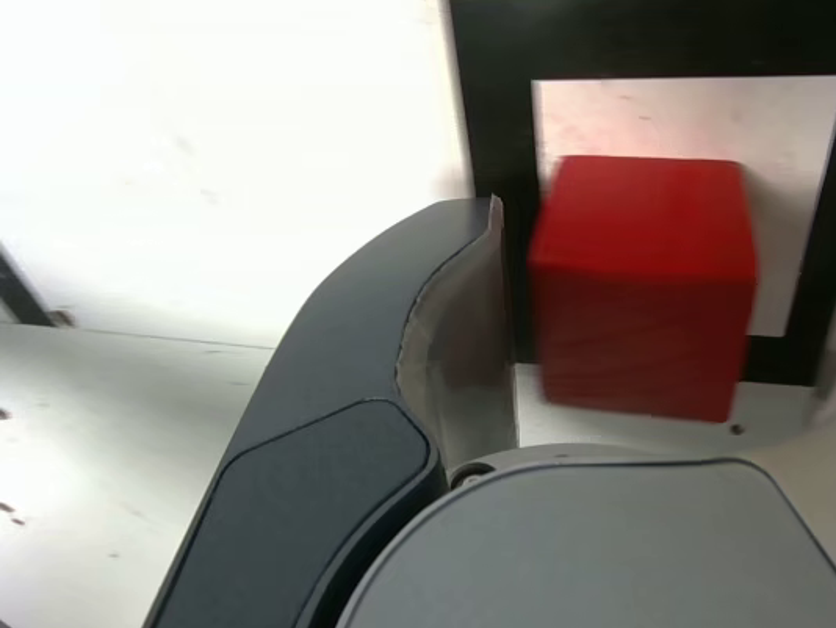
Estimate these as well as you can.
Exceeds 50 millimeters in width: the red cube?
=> Nope.
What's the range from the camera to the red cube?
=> 109 millimeters.
